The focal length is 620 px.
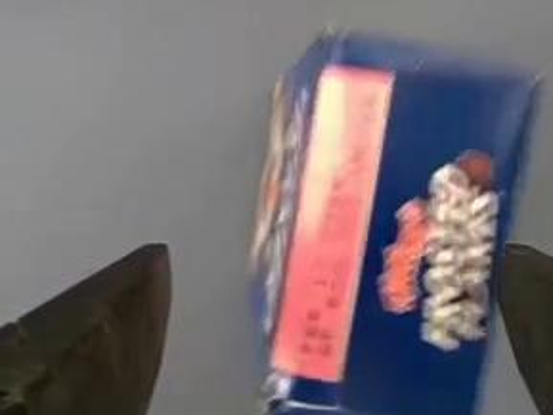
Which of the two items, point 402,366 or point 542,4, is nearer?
point 402,366

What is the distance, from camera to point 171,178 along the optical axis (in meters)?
0.229

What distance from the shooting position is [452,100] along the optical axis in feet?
0.361

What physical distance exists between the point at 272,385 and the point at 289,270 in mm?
21

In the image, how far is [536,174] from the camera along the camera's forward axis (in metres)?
0.242

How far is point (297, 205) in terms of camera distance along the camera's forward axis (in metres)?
0.112

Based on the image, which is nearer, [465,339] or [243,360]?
[465,339]

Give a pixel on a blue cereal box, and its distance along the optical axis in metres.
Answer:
(400, 234), 0.111 metres

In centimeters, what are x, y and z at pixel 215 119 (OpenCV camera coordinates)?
(-2.3, -3.3, 22.8)

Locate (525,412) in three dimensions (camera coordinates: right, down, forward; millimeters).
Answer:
(100, 82, 253)

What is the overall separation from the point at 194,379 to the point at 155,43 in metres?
0.127

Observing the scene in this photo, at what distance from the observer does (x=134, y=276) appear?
0.091m

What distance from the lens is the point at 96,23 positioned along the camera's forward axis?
0.220 metres

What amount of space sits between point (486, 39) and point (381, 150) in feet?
0.489

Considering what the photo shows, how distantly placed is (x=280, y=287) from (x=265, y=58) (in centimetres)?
13.3

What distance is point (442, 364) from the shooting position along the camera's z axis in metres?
0.114

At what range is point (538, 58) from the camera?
0.236 m
